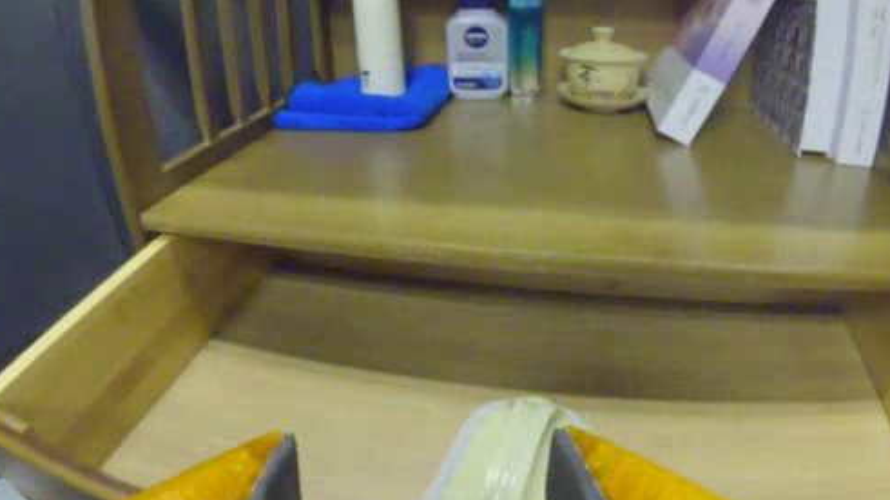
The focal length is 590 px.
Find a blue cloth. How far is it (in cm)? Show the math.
Position in the image: (334, 107)
Edges: (274, 118), (448, 93)
Size in pixels = √((448 − 274)² + (118 − 93)²) = 176 px
Real size ≈ 16.7 cm
Distance from the camera = focal length × real size ÷ size in pixels = 590 × 16.7 ÷ 176 = 56.0 cm
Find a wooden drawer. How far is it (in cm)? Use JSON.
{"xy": [834, 412], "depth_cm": 29.6}
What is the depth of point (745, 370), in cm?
34.8
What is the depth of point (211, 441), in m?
0.32
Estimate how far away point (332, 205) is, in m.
0.36
